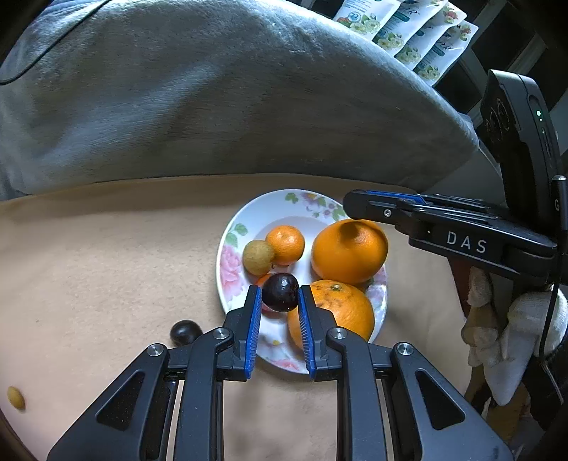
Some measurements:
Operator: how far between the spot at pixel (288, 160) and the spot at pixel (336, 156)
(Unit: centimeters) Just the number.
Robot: 6.1
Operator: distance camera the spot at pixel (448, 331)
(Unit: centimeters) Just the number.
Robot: 26.4
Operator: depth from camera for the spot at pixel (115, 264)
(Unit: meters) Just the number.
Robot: 0.154
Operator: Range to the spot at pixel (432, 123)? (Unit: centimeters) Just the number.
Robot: 20.4
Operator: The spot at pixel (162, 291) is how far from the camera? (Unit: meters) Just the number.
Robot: 0.163
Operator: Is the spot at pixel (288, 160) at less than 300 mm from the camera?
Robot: yep
